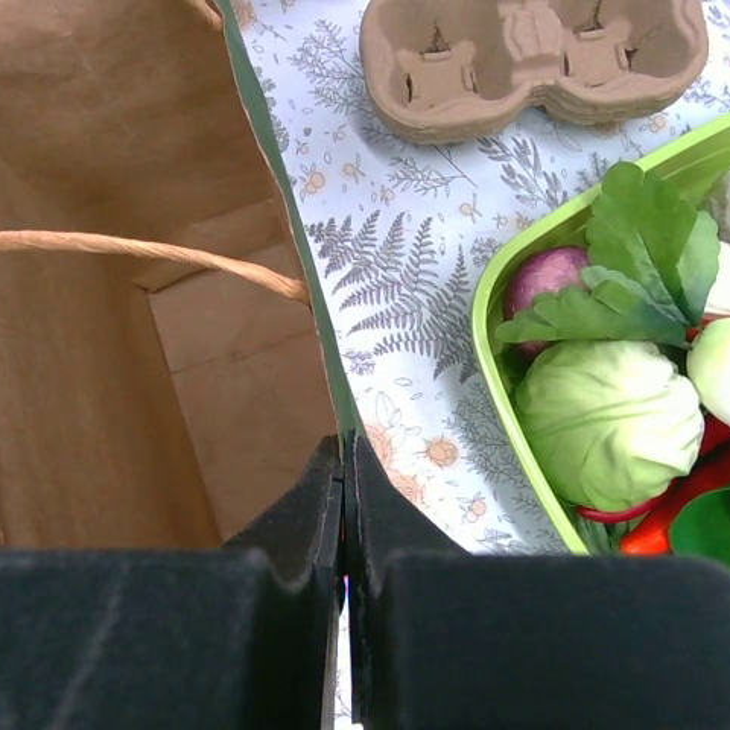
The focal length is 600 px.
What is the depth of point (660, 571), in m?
0.034
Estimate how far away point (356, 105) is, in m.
0.433
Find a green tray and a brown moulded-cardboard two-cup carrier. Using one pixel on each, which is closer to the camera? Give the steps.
Green tray: pixel (704, 152), depth ≈ 36.5 cm
Brown moulded-cardboard two-cup carrier: pixel (453, 67), depth ≈ 41.4 cm
Compare the depths: 36.5 < 41.4
Answer: green tray
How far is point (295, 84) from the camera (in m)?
0.434
